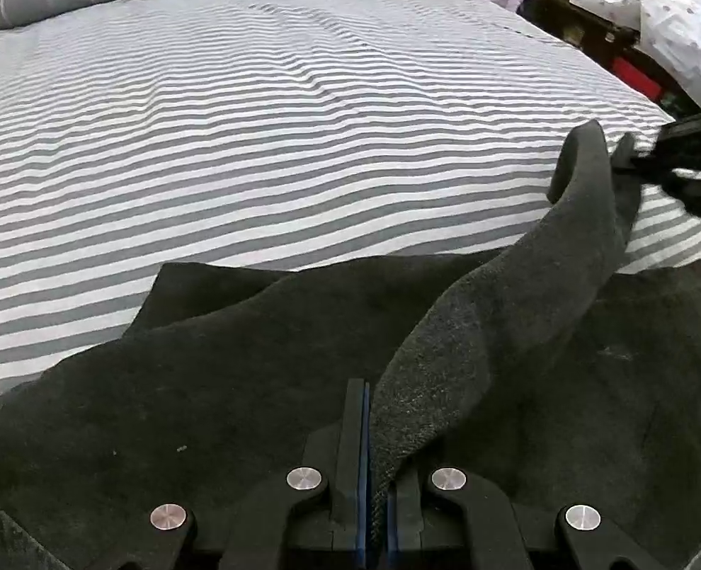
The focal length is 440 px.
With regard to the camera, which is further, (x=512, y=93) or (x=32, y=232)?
(x=512, y=93)

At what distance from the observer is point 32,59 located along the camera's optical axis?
16.35 inches

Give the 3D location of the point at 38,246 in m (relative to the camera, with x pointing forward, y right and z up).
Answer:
(0.222, -0.197, 0.023)

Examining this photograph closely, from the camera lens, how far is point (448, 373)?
4.80 inches

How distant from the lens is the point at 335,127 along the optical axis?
341 mm

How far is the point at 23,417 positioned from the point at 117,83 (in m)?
0.36

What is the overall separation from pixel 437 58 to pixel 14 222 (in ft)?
1.66

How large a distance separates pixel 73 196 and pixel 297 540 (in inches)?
11.11

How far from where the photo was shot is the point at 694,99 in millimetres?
1025

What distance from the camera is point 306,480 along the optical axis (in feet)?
0.26

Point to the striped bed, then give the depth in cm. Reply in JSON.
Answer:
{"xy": [200, 132], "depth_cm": 31.5}

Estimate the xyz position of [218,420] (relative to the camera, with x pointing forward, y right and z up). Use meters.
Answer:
(0.161, -0.053, -0.053)

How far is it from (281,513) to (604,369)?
20.1 cm

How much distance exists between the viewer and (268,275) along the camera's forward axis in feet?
0.71

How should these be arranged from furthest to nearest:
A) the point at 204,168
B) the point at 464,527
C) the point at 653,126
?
the point at 653,126, the point at 204,168, the point at 464,527

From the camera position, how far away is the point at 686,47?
3.181ft

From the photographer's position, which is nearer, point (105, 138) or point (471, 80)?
point (105, 138)

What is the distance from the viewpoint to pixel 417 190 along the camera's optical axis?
0.971ft
